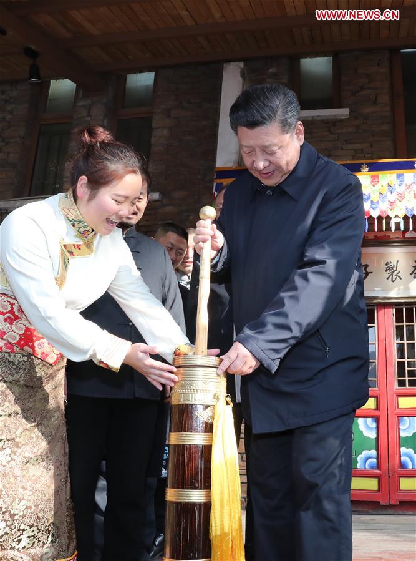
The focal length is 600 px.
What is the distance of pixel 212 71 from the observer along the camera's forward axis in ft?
26.0

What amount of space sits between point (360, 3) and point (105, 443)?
5.64 metres

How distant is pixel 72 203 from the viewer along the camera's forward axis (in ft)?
7.23

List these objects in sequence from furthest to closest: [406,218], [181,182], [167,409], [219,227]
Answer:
[181,182] → [406,218] → [167,409] → [219,227]

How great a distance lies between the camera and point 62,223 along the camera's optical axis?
7.00 ft

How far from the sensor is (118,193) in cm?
218

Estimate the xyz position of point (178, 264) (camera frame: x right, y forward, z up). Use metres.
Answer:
(-0.19, 3.90, 0.10)

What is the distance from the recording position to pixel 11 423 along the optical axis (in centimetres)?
192

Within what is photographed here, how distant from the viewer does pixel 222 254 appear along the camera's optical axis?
2.16 metres

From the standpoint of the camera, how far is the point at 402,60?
7477 mm

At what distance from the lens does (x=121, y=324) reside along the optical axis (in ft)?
8.72

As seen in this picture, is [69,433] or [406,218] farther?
[406,218]

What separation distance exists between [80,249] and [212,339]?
76 cm

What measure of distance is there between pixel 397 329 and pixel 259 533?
5.12 m

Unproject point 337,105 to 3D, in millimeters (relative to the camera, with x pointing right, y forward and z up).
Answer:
(1588, 7422, 2155)

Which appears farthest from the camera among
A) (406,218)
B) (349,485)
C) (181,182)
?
(181,182)

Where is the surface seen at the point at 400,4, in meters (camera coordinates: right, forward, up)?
(2.05, 6.42, 2.93)

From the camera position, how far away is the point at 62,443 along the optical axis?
207 cm

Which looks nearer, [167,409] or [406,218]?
[167,409]

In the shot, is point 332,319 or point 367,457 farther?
point 367,457

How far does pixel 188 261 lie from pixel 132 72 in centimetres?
515

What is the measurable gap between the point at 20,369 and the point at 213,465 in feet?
2.39

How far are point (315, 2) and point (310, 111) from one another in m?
1.18
